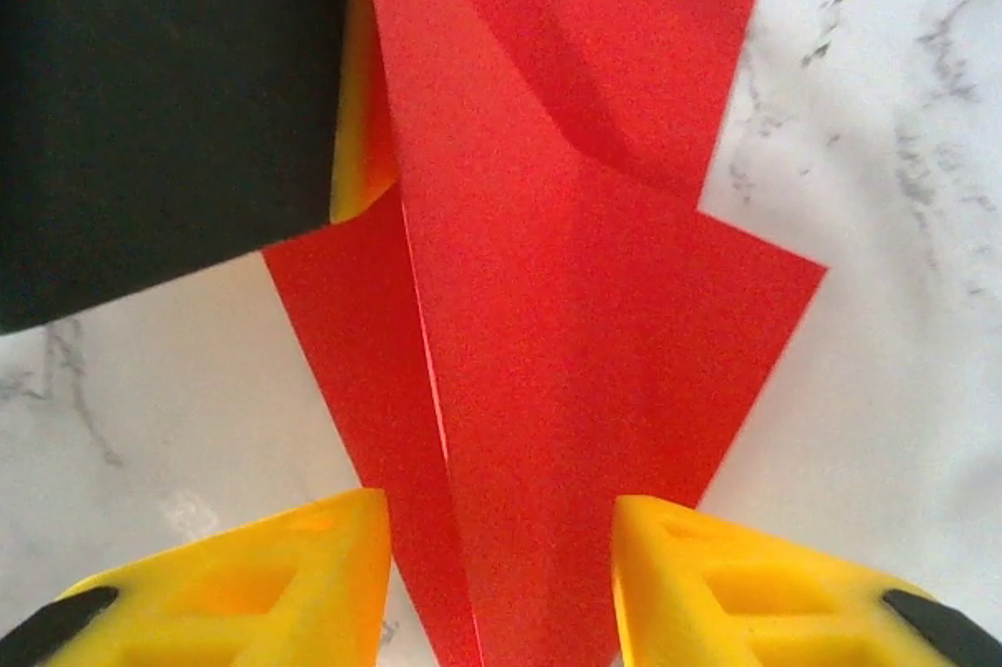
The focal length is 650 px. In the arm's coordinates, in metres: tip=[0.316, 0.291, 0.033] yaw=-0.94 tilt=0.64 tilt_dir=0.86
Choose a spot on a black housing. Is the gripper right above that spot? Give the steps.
Black housing: pixel (134, 88)
Going straight down, the gripper lands at: (519, 508)
Offset right in the image ≈ -0.029 m
Offset up in the image ≈ 0.047 m
Image right, in the arm's axes = (cos(yaw), sin(yaw)) = (cos(-0.94), sin(-0.94)) = (0.590, -0.808)
Image up, in the arm's axes = (-sin(yaw), cos(yaw)) = (0.808, 0.590)
Move = offset right · image right + offset up · image up = -0.029 · (0.590, -0.808) + 0.047 · (0.808, 0.590) = (0.021, 0.051) m
Goal = tip + move = (0.316, 0.291) + (0.021, 0.051) = (0.337, 0.342) m
Length of the move = √(0.021² + 0.051²) = 0.055 m
Lined up (within 0.02 m)? 0.055 ≥ 0.02, so no
